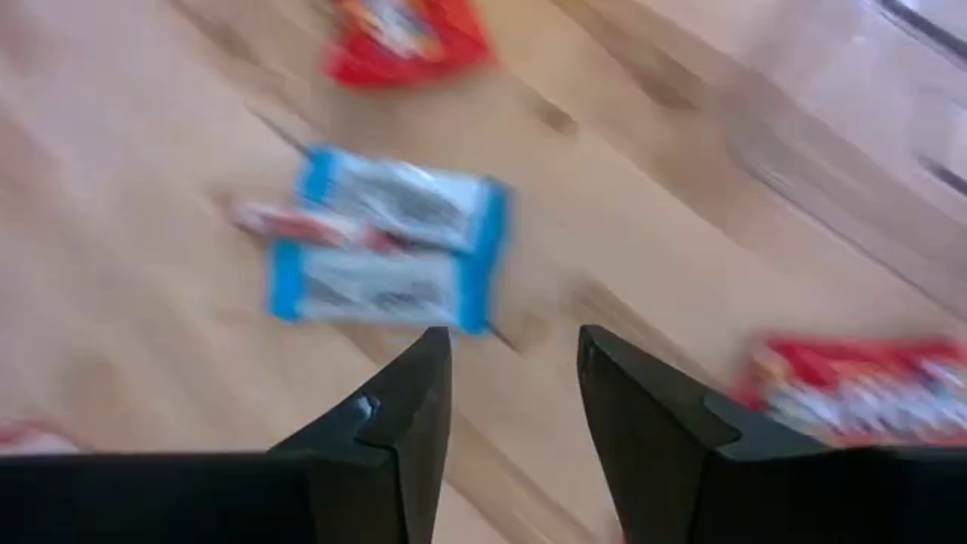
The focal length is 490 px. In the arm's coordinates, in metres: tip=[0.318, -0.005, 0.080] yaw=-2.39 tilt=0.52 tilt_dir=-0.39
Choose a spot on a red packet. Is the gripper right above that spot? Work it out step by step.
Red packet: pixel (411, 40)
Spot straight below the gripper: (559, 340)
Offset right in the image: about -0.059 m
Offset up in the image: about 0.123 m
Image right, in the arm's axes = (cos(yaw), sin(yaw)) = (cos(-2.39), sin(-2.39)) = (-0.731, -0.683)
Image up, in the arm's axes = (-sin(yaw), cos(yaw)) = (0.683, -0.731)
Move = offset right * image right + offset up * image up = -0.059 * (-0.731, -0.683) + 0.123 * (0.683, -0.731) = (0.127, -0.050) m
Goal = tip + move = (0.318, -0.005) + (0.127, -0.050) = (0.445, -0.055) m
Length of the move = sqrt(0.127^2 + (-0.050)^2) = 0.136 m
Lined up (within 0.02 m)? 0.136 >= 0.02, so no
